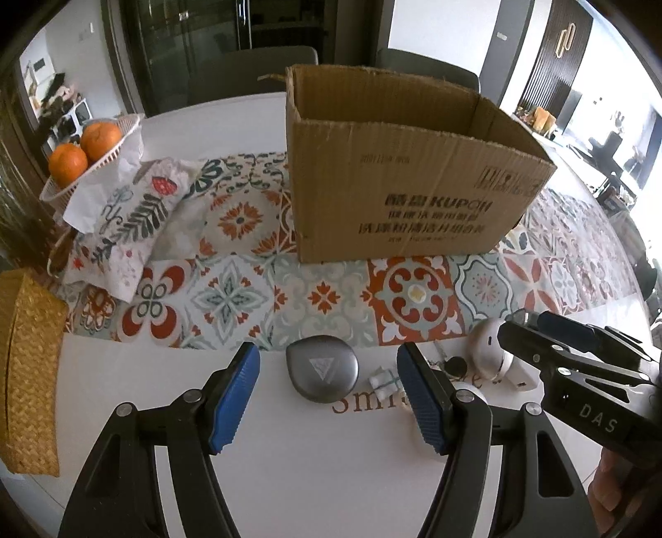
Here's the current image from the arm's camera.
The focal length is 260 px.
3D distance between the point at 468,290 and the point at 271,282 (m): 0.208
the point at 516,300-the point at 338,422 closer to camera: point at 338,422
the point at 378,396 compared to the point at 241,292, nearer: point at 378,396
lens-to-point at 271,282 distance (m): 0.242
the point at 506,132 ↔ the point at 378,396 distance (m): 0.301
lens-to-point at 506,132 distance (m): 0.193
estimated depth of the point at 468,290 (m): 0.248
